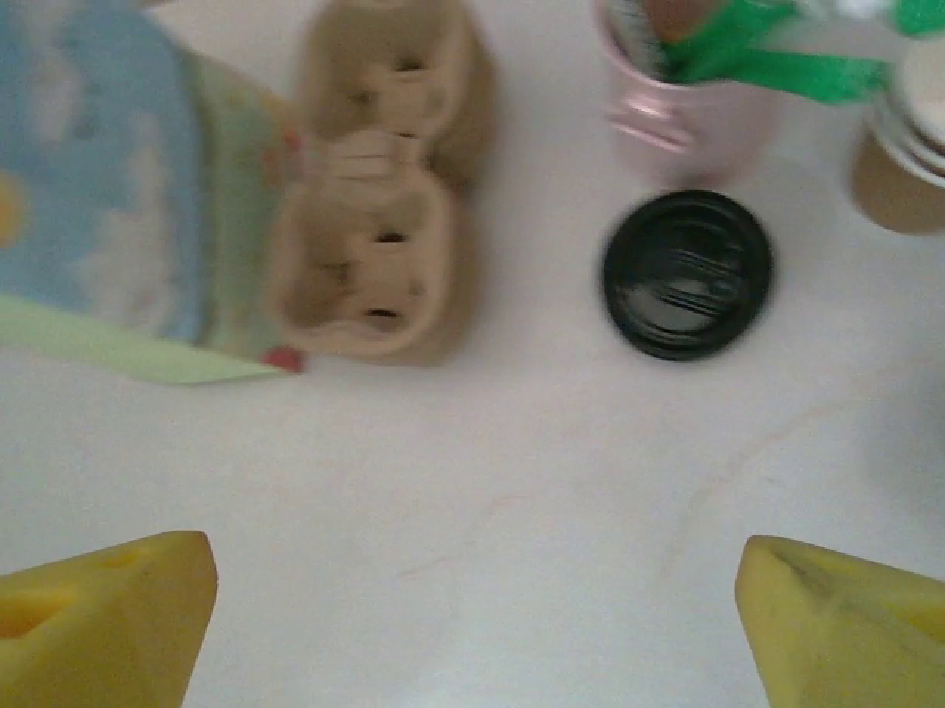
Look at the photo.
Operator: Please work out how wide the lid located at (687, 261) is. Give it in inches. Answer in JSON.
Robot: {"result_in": 3.5}
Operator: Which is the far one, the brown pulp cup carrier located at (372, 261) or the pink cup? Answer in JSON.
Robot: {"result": "brown pulp cup carrier"}
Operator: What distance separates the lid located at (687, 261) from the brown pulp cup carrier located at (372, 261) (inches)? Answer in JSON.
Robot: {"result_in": 7.2}
